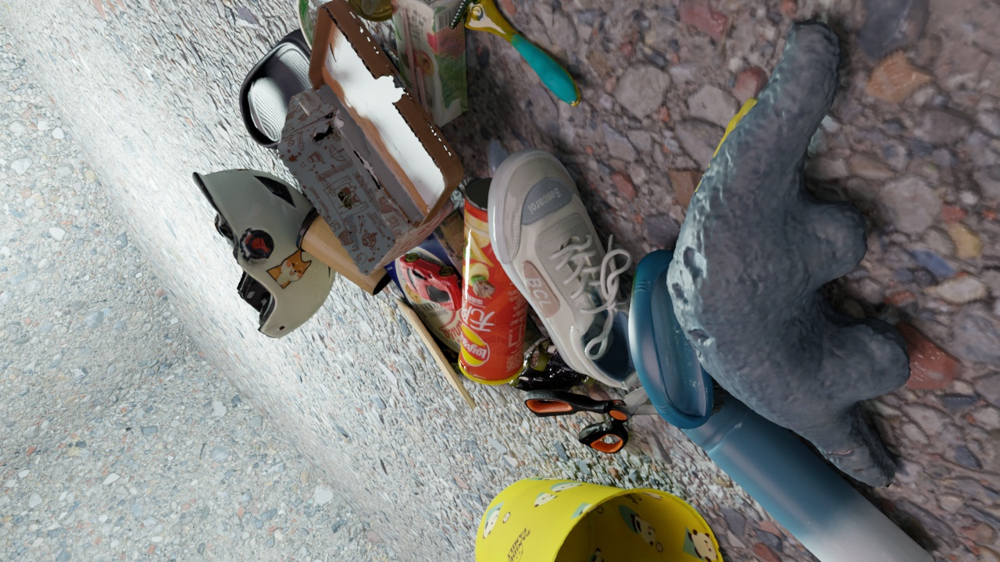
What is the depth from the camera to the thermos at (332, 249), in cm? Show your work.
Opposite edges: (302, 222), (381, 290)
Physical size across the view ≈ 14.4 cm
Size in pixels = √((381 − 302)² + (290 − 222)²) = 104 px
Focal length ≈ 720 px
Distance from the camera = focal length × physical size ÷ size in pixels = 720 × 14.4 ÷ 104 = 99.7 cm
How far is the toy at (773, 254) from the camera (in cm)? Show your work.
Opposite edges: (790, 29), (891, 484)
Physical size across the view ≈ 31.1 cm
Size in pixels = √((891 − 790)² + (484 − 29)²) = 466 px
Distance from the camera = focal length × physical size ÷ size in pixels = 720 × 31.1 ÷ 466 = 48.1 cm
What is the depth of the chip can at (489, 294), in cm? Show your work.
Opposite edges: (492, 178), (485, 384)
Physical size across the view ≈ 20.4 cm
Size in pixels = √((492 − 485)² + (384 − 178)²) = 206 px
Distance from the camera = focal length × physical size ÷ size in pixels = 720 × 20.4 ÷ 206 = 71.3 cm
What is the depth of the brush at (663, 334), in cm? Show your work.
Opposite edges: (639, 261), (692, 429)
Physical size across the view ≈ 13.7 cm
Size in pixels = √((692 − 639)² + (429 − 261)²) = 176 px
Distance from the camera = focal length × physical size ÷ size in pixels = 720 × 13.7 ÷ 176 = 56.0 cm
